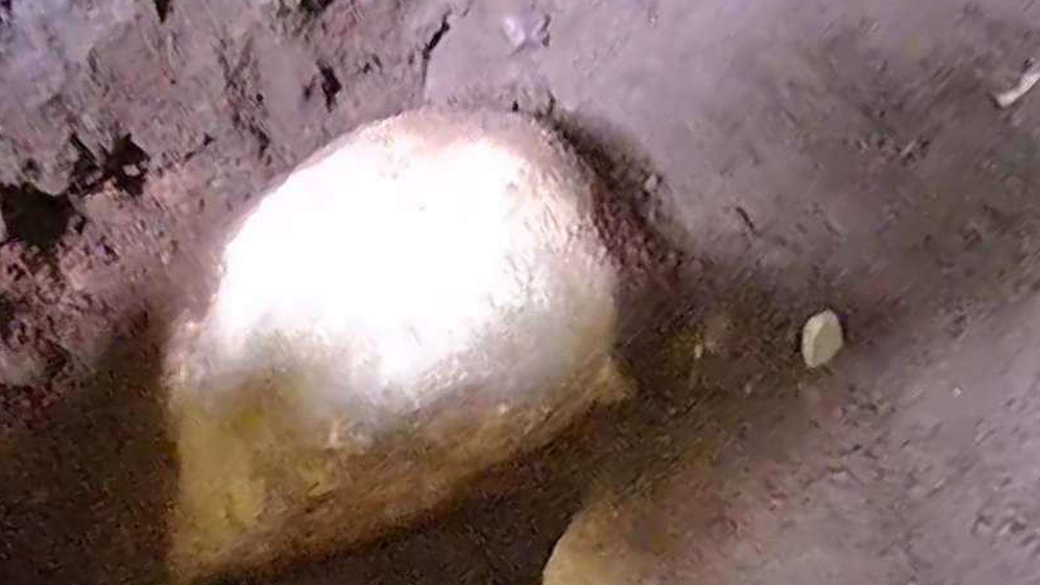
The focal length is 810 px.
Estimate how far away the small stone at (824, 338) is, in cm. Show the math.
Edges: (821, 310), (821, 366)
Actual size ~ 3.1 cm
Apparent size = 366 - 310 = 56 px
Depth = focal length * actual size / apparent size = 810 * 3.1 / 56 = 44.8 cm
